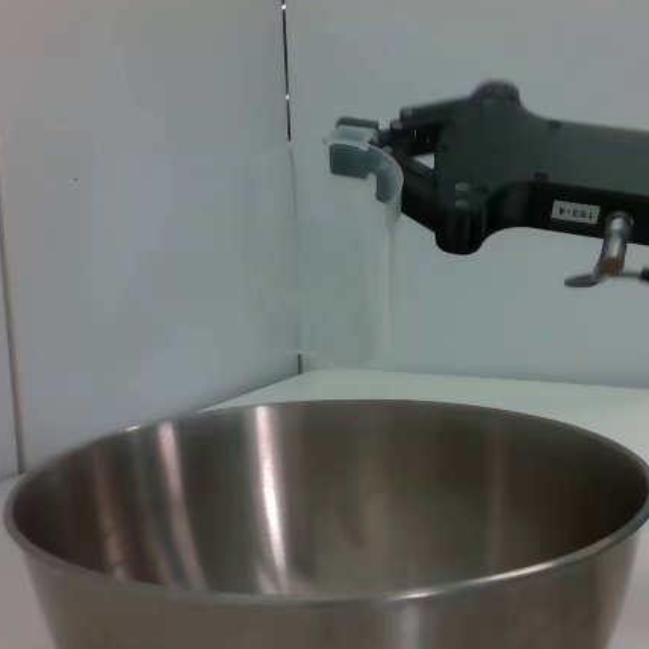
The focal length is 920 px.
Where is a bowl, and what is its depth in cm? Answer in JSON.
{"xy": [310, 543], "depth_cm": 42.3}
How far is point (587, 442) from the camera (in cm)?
36.0
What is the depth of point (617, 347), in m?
0.855
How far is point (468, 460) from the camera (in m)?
0.407
